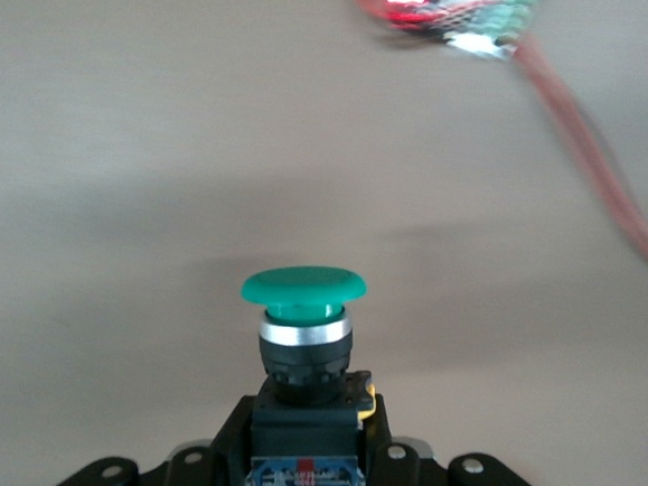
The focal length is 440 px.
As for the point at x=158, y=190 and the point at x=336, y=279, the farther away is the point at x=158, y=190.
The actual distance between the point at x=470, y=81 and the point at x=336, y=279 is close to 122mm.
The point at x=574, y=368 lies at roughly 227mm from the camera.
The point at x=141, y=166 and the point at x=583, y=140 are 210mm apart.
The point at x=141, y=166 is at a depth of 211mm.
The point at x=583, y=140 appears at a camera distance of 199mm.
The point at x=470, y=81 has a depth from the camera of 195mm.
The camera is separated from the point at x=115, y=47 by 199mm.
